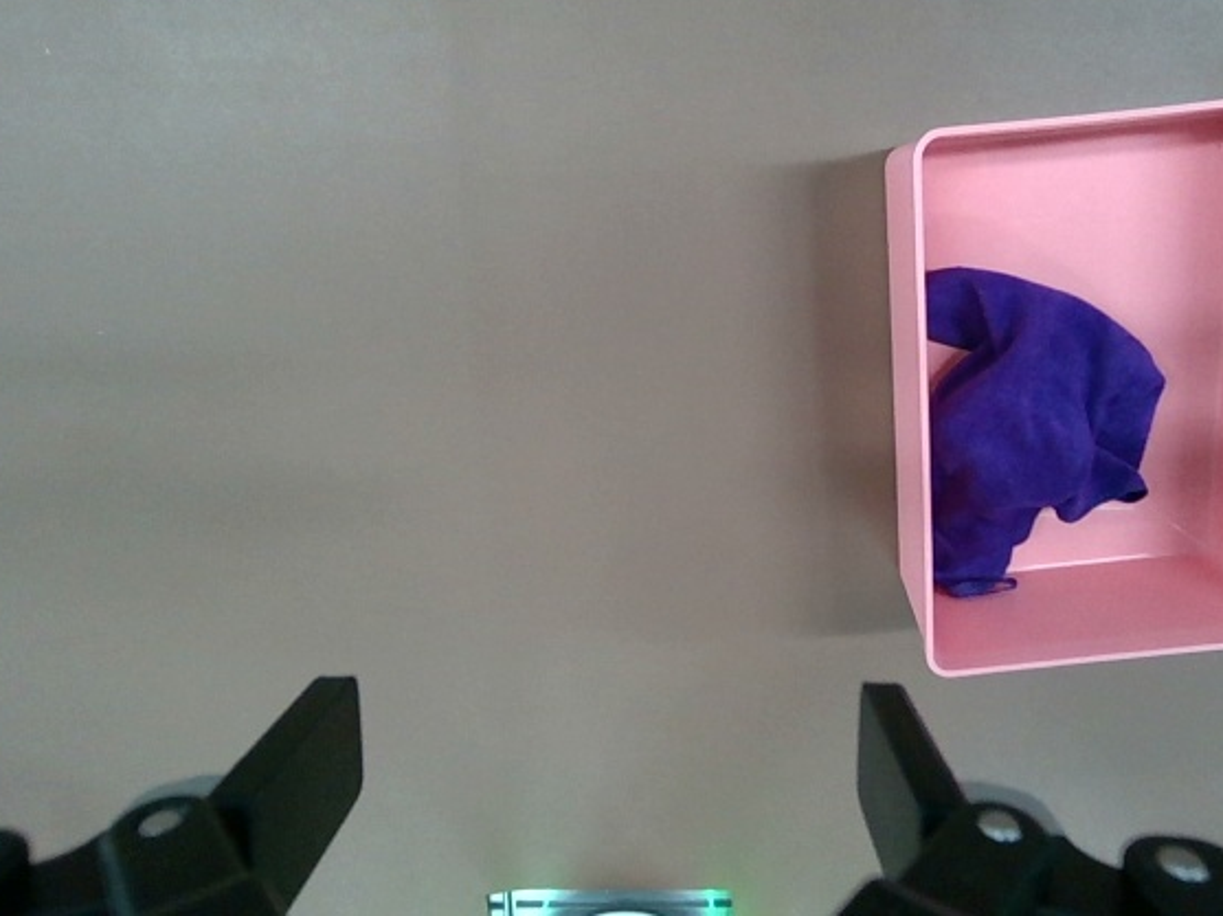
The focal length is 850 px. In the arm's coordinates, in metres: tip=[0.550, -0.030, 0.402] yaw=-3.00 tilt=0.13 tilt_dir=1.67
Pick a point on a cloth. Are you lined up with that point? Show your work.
Cloth: pixel (1044, 416)
Going straight down, the gripper lands at: (655, 332)
Gap right in the image ≈ 0.245 m
Gap up in the image ≈ -0.050 m
Image right, in the arm's axes = (cos(yaw), sin(yaw)) = (cos(-3.00), sin(-3.00)) = (-0.990, -0.141)
Image up, in the arm's axes = (-sin(yaw), cos(yaw)) = (0.141, -0.990)
Move = gap right × image right + gap up × image up = 0.245 × (-0.990, -0.141) + (-0.050) × (0.141, -0.990) = (-0.250, 0.015) m
Target = tip + move = (0.550, -0.030) + (-0.250, 0.015) = (0.300, -0.015) m
Length of the move = √((-0.250)² + 0.015²) = 0.250 m
Lined up (within 0.02 m)? 0.250 ≥ 0.02, so no
